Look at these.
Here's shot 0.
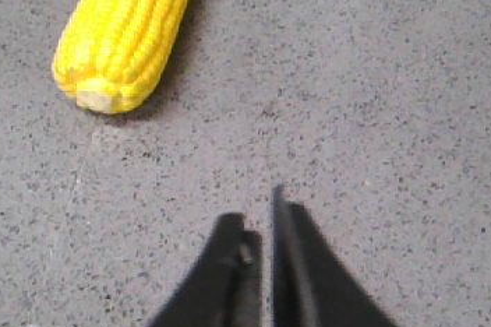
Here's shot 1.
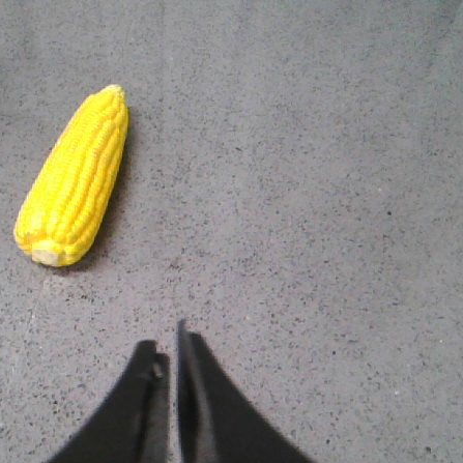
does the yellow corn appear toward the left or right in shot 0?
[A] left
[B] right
[A] left
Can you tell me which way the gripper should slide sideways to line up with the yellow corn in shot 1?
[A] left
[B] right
[A] left
